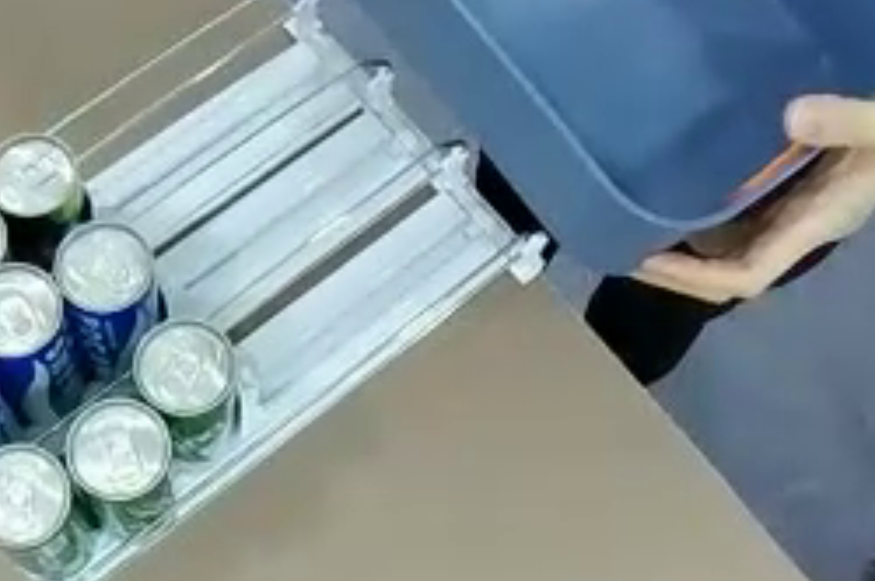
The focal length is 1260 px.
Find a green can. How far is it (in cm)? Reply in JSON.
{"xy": [183, 362], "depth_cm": 63.1}
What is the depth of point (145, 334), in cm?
69.5
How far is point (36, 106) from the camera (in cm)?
83.9
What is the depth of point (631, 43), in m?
0.596
